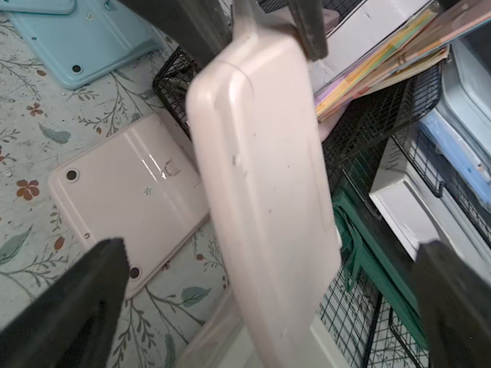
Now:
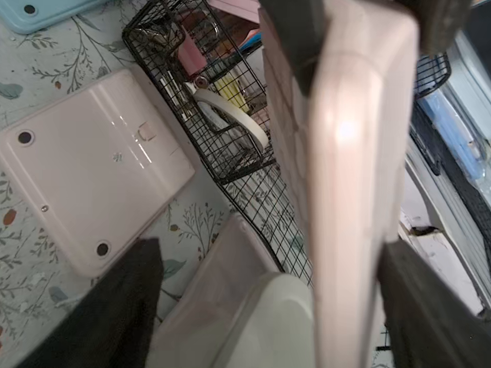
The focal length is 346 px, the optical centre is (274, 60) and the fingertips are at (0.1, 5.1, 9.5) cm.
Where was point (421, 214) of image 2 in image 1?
[433, 231]
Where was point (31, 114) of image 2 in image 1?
[77, 155]
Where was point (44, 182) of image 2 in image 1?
[87, 213]
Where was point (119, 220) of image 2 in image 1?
[149, 247]
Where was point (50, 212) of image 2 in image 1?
[91, 238]
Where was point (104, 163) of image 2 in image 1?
[136, 196]
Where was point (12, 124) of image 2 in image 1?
[62, 165]
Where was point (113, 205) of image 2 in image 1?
[144, 233]
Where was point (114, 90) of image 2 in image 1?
[144, 132]
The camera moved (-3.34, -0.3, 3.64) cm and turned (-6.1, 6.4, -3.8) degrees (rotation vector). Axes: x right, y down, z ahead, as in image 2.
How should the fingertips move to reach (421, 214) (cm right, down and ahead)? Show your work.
Match in image 1: (433, 231)
Lens distortion: small
Without the rotation = (433, 231) rotated by (6.1, -6.4, 3.8) degrees = (373, 189)
Parallax in x = 373 - 421 = -48 px
Pixels from centre = 373 - 274 = 99 px
Depth = (focal length × move right - pixels from centre × move ahead) / parallax = (346 × (-3.34) - 99 × 3.64) / (-48) = (-1155.64 - 360.36) / (-48) = -1516 / (-48) = 31.6 cm
Right of the camera ≈ 13.5 cm
Down from the camera ≈ 13.2 cm
From the fingertips = (right, down, depth) - fingertips = (13.5, 13.2, 31.6) - (0.1, 5.1, 9.5) = (13.4, 8.1, 22.1) cm
Between the fingers? no
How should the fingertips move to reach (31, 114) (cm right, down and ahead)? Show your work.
Match in image 1: (77, 155)
Lens distortion: small
Without the rotation = (77, 155) rotated by (6.1, -6.4, 3.8) degrees = (22, 107)
Parallax in x = 22 - 31 = -9 px, too small to triangulate
Depth by eye ≈ 25.6 cm
Right of the camera ≈ -18.0 cm
Down from the camera ≈ 3.7 cm
From the fingertips = (right, down, depth) - fingertips = (-18.0, 3.7, 25.6) - (0.1, 5.1, 9.5) = (-18.1, -1.4, 16.1) cm
Between the fingers? no
